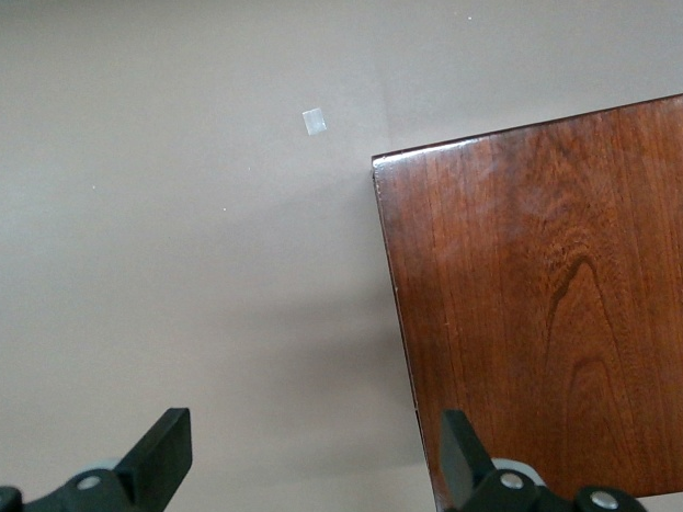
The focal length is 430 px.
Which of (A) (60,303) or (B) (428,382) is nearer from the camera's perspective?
(B) (428,382)

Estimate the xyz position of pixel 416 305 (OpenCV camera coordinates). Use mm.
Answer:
(63, 42, 361)

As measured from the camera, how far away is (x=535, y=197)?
34.4 cm

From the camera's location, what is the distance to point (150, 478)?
0.396 feet

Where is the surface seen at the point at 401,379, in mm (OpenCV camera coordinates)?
(84, 172, 588)

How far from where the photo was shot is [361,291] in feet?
1.883

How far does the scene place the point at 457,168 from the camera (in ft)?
1.130

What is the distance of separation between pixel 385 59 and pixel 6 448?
2.570 feet

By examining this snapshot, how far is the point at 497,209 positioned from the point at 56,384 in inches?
25.60

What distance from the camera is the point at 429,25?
0.523 metres

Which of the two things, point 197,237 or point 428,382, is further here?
point 197,237

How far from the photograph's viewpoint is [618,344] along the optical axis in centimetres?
35.8

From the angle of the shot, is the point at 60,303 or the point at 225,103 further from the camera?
the point at 60,303

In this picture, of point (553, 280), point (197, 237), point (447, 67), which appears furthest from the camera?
point (197, 237)

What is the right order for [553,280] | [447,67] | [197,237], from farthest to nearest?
1. [197,237]
2. [447,67]
3. [553,280]

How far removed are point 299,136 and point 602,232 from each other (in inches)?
14.30

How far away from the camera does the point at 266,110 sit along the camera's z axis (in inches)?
21.55

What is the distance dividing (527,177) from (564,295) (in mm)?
104

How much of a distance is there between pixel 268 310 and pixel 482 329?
1.034 feet

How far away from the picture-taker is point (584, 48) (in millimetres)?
517

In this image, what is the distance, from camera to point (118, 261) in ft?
1.925

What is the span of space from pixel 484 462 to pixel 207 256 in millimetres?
518

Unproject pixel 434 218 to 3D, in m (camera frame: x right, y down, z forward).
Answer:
(0.077, -0.031, 0.351)
